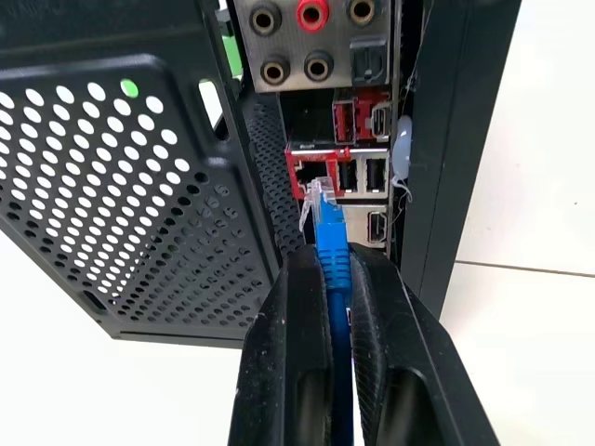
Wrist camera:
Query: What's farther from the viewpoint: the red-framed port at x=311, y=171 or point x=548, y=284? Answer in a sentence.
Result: Comparing the red-framed port at x=311, y=171 with point x=548, y=284, the object at greater depth is point x=548, y=284.
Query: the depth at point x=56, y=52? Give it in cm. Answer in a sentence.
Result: From where the picture was taken, point x=56, y=52 is about 10.0 cm away.
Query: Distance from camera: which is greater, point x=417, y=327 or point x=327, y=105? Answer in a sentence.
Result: Between point x=417, y=327 and point x=327, y=105, the one lying at greater depth is point x=327, y=105.
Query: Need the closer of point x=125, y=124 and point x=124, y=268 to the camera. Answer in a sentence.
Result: The nearer to the camera, of point x=125, y=124 and point x=124, y=268, is point x=125, y=124.
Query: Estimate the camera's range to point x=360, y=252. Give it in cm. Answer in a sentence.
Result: The range from the camera to point x=360, y=252 is 8.5 cm.
